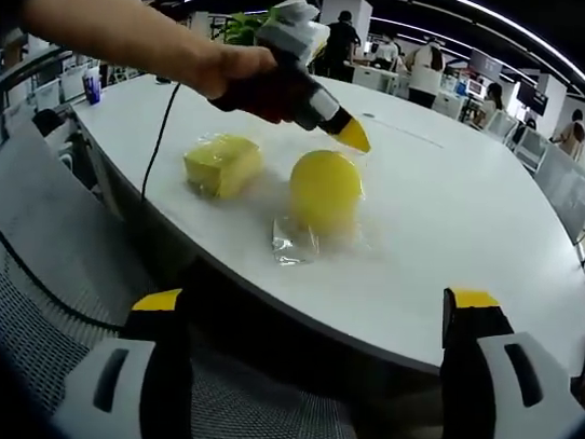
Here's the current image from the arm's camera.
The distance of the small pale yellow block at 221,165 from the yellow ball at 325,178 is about 0.123 m.
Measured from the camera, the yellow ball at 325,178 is 0.227 m away.
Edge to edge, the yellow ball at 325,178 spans 0.075 m.
